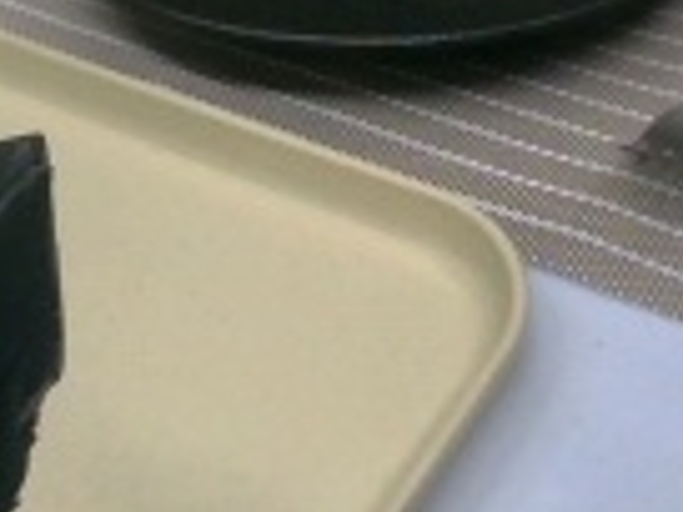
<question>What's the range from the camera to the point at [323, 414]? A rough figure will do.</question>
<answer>20 cm</answer>
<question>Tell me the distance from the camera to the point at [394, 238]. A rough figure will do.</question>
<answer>24 cm</answer>
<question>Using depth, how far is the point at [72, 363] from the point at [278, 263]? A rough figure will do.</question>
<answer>5 cm</answer>
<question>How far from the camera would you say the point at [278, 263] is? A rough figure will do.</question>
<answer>23 cm</answer>
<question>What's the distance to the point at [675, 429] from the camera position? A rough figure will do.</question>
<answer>20 cm</answer>
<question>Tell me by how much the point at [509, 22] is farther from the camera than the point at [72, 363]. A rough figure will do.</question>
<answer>5 cm</answer>
